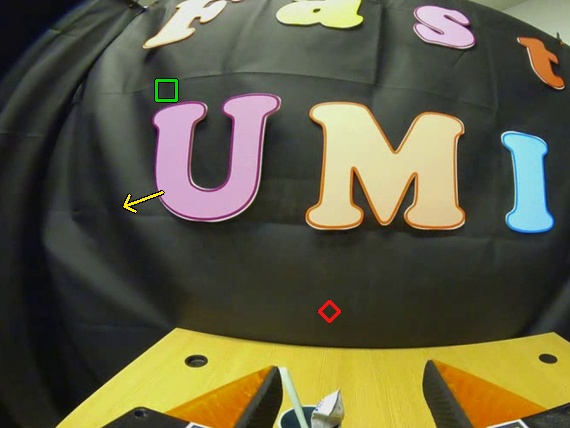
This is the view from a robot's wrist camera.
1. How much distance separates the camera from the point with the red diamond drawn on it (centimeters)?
58.4 cm
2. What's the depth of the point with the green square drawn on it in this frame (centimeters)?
61.7 cm
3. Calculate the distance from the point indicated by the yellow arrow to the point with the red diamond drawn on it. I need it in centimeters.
57.7 cm
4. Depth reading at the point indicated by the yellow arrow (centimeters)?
60.7 cm
